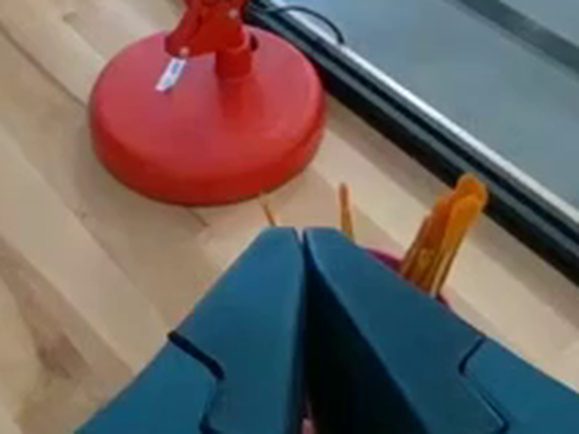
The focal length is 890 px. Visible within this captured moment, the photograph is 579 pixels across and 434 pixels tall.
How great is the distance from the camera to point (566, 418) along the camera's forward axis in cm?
6.5

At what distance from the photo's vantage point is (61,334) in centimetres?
46.0

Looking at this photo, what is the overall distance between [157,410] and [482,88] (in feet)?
6.062

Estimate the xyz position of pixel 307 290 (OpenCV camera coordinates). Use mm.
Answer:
(2, 7, 90)

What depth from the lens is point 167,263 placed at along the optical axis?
0.490 meters

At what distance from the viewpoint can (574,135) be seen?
5.784 ft

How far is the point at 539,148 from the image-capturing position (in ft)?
5.688

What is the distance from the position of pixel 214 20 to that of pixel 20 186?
0.153m

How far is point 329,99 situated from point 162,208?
0.136m

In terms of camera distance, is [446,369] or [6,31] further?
[6,31]

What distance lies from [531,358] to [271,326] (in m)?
0.399

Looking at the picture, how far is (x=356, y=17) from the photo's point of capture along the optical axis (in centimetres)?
200.9

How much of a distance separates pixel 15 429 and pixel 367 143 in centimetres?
26.3

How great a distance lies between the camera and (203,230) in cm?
50.7

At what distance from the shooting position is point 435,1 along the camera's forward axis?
80.62 inches

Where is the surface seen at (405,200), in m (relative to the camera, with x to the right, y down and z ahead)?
(0.066, -0.011, 0.522)

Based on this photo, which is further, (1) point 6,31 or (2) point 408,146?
(1) point 6,31

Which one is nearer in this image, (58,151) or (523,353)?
(523,353)

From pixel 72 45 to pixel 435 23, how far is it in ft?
4.900

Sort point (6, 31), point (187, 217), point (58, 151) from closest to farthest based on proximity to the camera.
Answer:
point (187, 217) < point (58, 151) < point (6, 31)

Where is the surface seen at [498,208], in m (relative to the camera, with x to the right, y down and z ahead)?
(0.116, -0.006, 0.509)

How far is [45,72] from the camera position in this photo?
1.956 ft

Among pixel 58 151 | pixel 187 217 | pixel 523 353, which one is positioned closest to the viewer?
pixel 523 353
